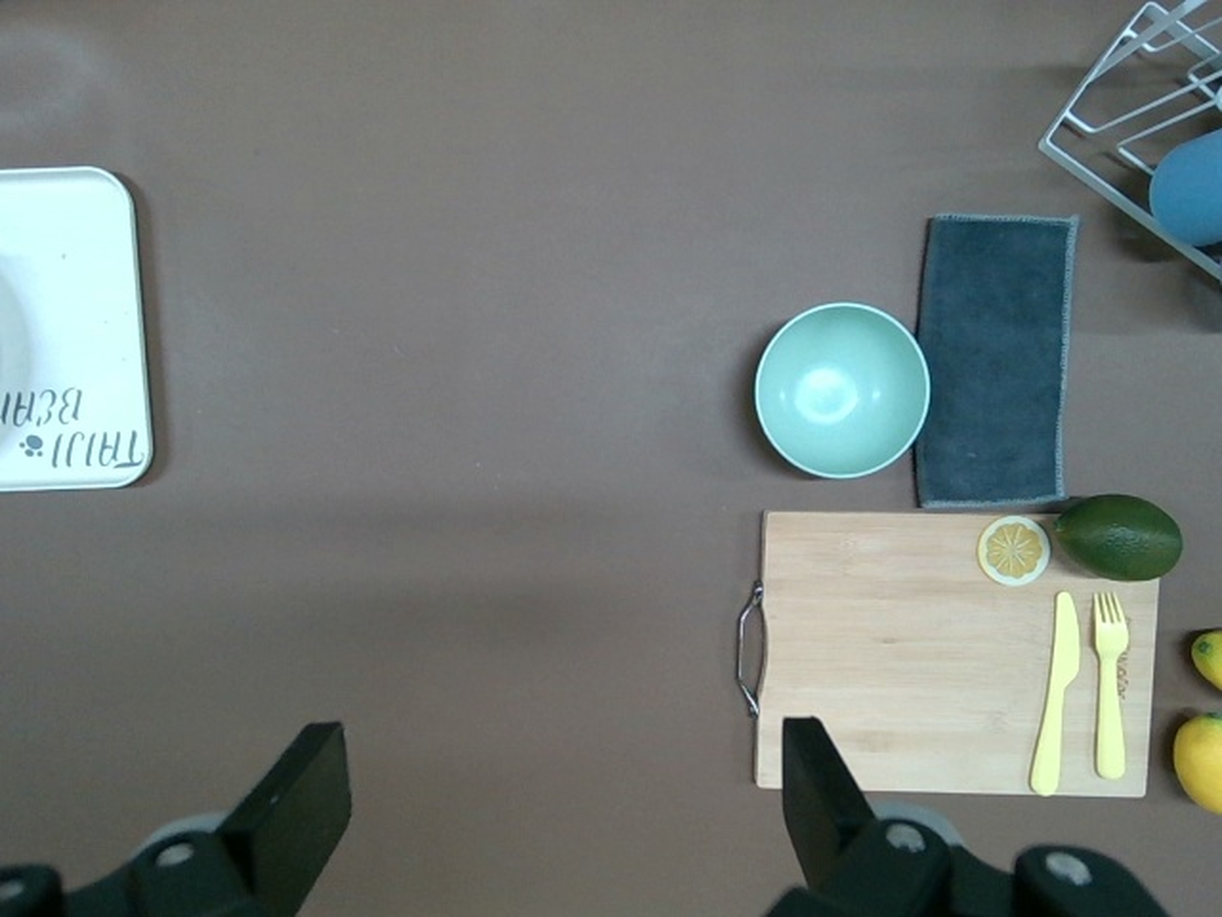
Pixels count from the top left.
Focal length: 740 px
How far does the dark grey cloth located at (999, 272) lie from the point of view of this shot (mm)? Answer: The camera is 595 mm from the dark grey cloth located at (999, 272).
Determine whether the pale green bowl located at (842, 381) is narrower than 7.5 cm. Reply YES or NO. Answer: NO.
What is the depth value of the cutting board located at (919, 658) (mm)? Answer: The depth is 612 mm.
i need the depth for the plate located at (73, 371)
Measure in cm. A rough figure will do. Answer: The plate located at (73, 371) sits about 62 cm away.
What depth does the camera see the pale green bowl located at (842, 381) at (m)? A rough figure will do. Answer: Close to 0.59 m.
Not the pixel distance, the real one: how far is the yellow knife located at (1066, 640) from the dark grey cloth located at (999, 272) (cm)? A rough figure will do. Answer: Somewhere around 31 cm.
